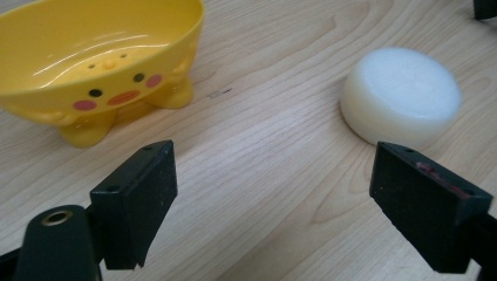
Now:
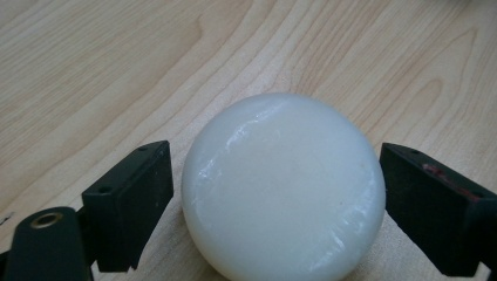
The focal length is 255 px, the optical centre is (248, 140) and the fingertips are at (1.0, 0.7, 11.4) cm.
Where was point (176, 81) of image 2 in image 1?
[321, 46]
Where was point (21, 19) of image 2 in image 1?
out of view
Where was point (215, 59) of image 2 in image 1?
[344, 40]
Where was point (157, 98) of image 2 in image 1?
[310, 53]
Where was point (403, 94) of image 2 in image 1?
[464, 81]
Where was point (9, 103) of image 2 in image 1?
[223, 37]
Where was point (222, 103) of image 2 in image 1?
[349, 62]
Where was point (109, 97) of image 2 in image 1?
[280, 46]
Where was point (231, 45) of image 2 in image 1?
[354, 34]
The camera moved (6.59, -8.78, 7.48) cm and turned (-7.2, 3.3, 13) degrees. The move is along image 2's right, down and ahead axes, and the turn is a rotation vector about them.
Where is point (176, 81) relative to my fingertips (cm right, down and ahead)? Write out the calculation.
Match in image 1: (321, 46)
Lens distortion: small
Corrected for the turn = (321, 46) rotated by (7.2, -3.3, -13) degrees = (282, -4)
Parallax in x = 282 - 176 = 106 px
Pixels from centre = 282 - 248 = 34 px
Depth = (focal length * move right - pixels from centre * move ahead) / parallax = (255 * 6.59 - 34 * 7.48) / 106 = (1680.45 - 254.32) / 106 = 1426.13 / 106 = 13.5 cm
Right of the camera = (x - centre x) * depth / focal length = (176 - 248) * 13.5 / 255 = -3.8 cm
Down from the camera = (y - centre y) * depth / focal length = (81 - 140) * 13.5 / 255 = -3.1 cm
Offset = (right, down, depth) - fingertips = (-3.8, -3.1, 13.5) - (1.0, 0.7, 11.4) = (-4.8, -3.8, 2.1) cm
Would the fingertips close on that exact spot? no
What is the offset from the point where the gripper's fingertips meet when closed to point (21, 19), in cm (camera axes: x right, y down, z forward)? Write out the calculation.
Match in image 1: out of view, so can't triangulate
Depth by eye ~ 15.4 cm
Right of the camera = (x - centre x) * depth / focal length = (21 - 248) * 15.4 / 255 = -13.7 cm
Down from the camera = (y - centre y) * depth / focal length = (19 - 140) * 15.4 / 255 = -7.3 cm
Offset = (right, down, depth) - fingertips = (-13.7, -7.3, 15.4) - (1.0, 0.7, 11.4) = (-14.7, -8.0, 4.0) cm
Would the fingertips close on that exact spot? no
